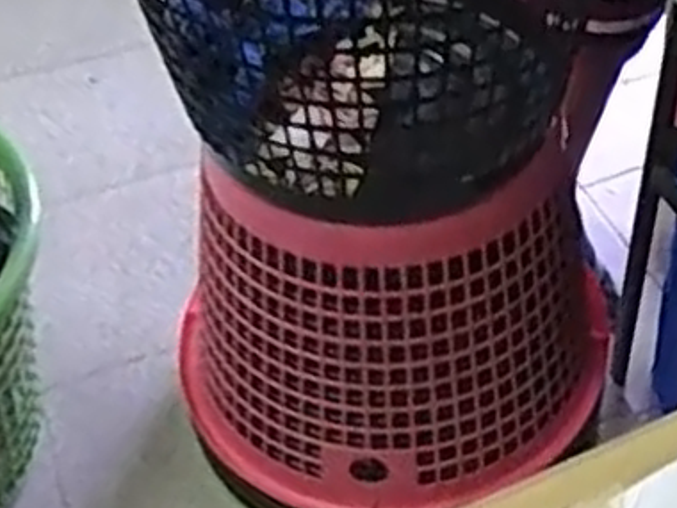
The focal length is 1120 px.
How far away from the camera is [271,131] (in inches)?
34.49

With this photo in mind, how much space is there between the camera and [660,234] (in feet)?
4.584

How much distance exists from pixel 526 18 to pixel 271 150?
0.728ft

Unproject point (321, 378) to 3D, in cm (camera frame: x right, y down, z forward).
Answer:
(-1.3, 11.0, 102.7)

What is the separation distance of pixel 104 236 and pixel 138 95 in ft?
0.974

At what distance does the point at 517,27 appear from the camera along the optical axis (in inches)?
30.28

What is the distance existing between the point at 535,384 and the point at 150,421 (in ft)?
1.515

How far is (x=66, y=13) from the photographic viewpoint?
178.2cm

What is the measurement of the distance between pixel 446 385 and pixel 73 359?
521mm

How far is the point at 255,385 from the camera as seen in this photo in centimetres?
109.4

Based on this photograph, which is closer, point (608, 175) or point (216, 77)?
point (216, 77)

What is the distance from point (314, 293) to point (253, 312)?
8.6 cm

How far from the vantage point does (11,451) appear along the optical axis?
1.167m

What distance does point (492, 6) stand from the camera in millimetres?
732

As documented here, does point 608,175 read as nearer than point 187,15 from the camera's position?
No

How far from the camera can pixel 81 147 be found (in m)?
1.631

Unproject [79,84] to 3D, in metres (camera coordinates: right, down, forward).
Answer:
(-0.384, -0.255, 1.708)

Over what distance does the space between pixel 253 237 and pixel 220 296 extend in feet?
0.445

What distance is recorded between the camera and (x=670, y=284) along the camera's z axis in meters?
1.395

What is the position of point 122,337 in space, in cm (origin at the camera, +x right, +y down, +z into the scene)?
(-25.3, 9.6, 138.1)
